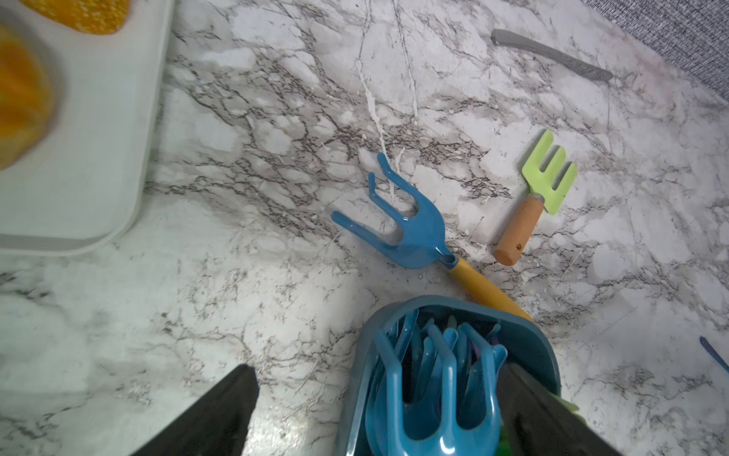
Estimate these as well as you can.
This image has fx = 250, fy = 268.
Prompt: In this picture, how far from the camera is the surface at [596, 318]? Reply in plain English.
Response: The distance from the camera to the surface at [596, 318] comes out to 31.0 centimeters.

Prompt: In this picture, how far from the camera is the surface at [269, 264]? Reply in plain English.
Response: The distance from the camera to the surface at [269, 264] comes out to 20.0 centimeters.

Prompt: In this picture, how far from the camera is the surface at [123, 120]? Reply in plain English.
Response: The distance from the camera to the surface at [123, 120] comes out to 17.8 centimeters.

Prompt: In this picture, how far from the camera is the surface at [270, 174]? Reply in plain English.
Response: The distance from the camera to the surface at [270, 174] comes out to 20.7 centimeters.

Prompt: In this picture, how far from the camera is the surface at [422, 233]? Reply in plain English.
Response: The distance from the camera to the surface at [422, 233] comes out to 23.1 centimeters.

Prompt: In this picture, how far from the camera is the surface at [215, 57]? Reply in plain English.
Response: The distance from the camera to the surface at [215, 57] comes out to 20.4 centimeters.

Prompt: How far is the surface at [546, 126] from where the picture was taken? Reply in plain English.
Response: As far as I can tell, the surface at [546, 126] is 31.8 centimeters from the camera.

